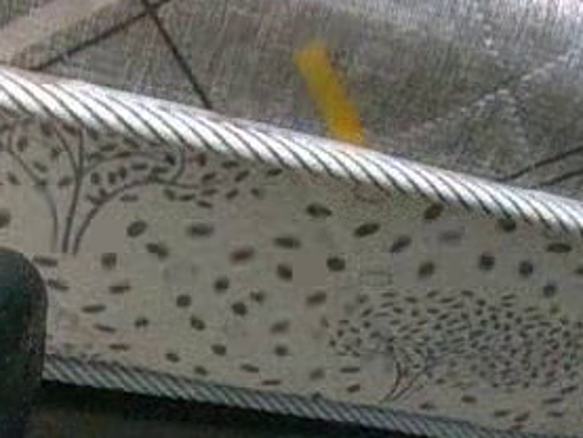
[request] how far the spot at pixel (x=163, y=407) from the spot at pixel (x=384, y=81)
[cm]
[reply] 17.9 cm
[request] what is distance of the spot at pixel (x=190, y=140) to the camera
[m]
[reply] 0.218 m
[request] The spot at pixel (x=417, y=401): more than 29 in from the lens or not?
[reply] nope
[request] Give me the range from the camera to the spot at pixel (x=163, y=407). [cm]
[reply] 34.2 cm
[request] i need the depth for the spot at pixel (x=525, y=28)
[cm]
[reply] 22.5 cm
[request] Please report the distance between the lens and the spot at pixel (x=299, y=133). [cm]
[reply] 22.9 cm
